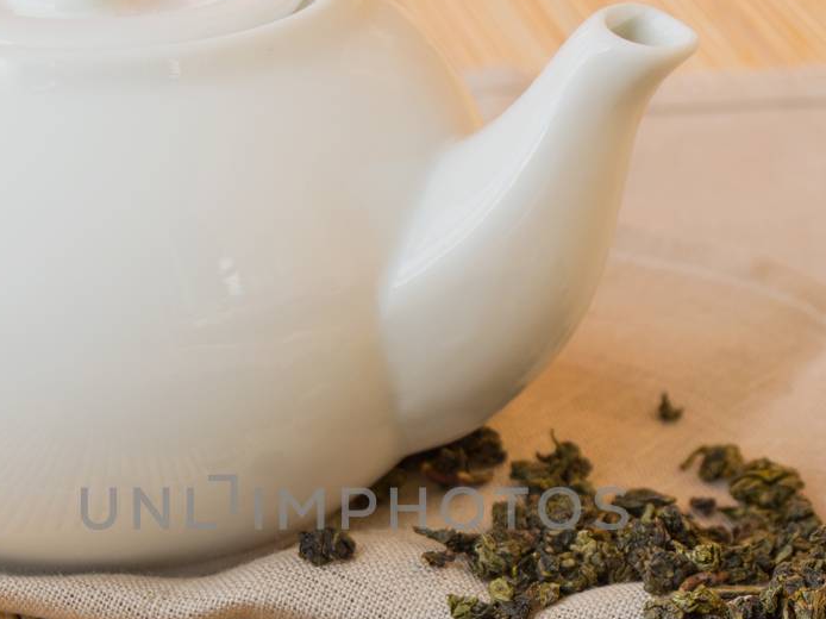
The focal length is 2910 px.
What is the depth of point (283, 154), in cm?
45.7
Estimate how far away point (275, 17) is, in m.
0.465
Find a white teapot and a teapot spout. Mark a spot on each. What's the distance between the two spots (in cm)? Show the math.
White teapot: pixel (82, 212), depth ≈ 44.7 cm
Teapot spout: pixel (520, 227), depth ≈ 46.6 cm
Gap across the image ≈ 6.8 cm
Depth gap = 46.6 − 44.7 = 1.9 cm
Distance = √(gap across the image² + depth gap²) = √(6.8² + 1.9²) = 7.1 cm
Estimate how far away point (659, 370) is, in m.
0.572
